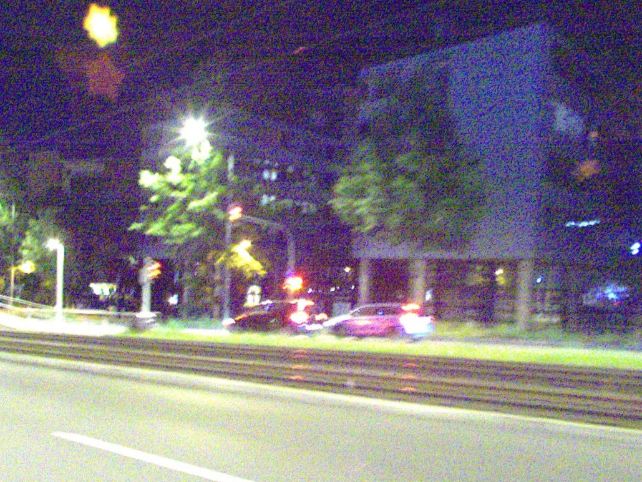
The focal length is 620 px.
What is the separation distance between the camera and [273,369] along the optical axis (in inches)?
470

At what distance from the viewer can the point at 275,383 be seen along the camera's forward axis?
9798mm

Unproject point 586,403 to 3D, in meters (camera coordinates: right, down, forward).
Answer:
(3.55, 2.13, 8.56)

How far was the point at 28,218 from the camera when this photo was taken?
197ft

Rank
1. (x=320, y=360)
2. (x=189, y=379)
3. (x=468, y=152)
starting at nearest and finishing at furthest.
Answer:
(x=189, y=379) < (x=320, y=360) < (x=468, y=152)

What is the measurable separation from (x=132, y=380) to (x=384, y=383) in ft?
13.6

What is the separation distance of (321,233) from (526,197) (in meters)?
33.1

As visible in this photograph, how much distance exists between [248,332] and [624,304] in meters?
38.9

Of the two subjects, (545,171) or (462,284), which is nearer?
(545,171)

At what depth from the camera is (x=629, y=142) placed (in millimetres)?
53497

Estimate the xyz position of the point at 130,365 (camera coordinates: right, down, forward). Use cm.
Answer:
(-388, 245, 1224)

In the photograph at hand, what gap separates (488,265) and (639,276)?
10.5 m

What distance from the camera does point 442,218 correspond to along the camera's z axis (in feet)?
95.5

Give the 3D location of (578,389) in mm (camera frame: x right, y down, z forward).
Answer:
(3977, 2263, 9901)

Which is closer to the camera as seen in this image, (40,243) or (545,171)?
(545,171)

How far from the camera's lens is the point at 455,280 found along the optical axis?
4978cm

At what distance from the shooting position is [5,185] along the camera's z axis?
5790cm

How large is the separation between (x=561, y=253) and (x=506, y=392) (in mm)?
36052

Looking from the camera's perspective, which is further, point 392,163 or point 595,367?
point 392,163

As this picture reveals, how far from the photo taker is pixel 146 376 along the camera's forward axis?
404 inches

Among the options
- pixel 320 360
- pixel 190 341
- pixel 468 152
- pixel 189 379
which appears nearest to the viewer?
pixel 189 379

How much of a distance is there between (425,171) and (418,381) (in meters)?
19.6

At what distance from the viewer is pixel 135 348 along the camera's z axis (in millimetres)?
17915
